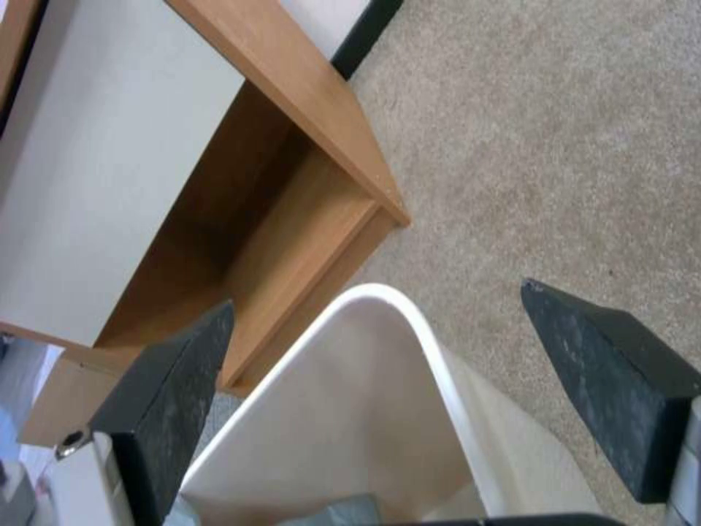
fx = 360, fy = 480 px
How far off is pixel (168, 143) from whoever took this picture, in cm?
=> 38.3 cm.
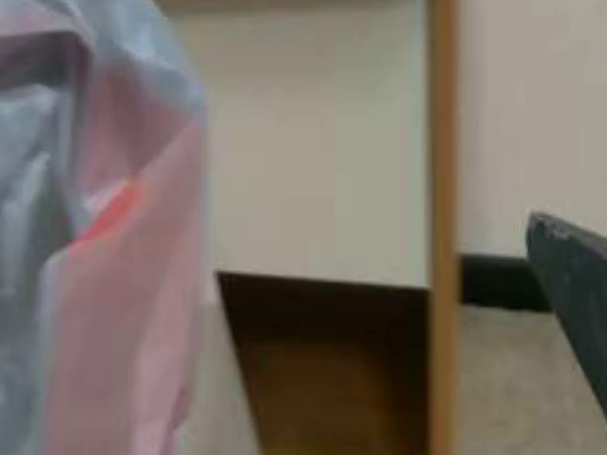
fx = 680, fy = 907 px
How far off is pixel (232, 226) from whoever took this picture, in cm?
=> 44.0 cm.
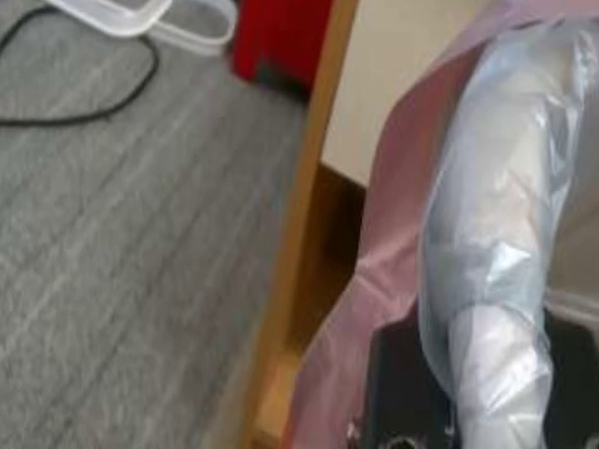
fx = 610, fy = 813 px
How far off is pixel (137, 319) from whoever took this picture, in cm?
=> 63.6 cm.
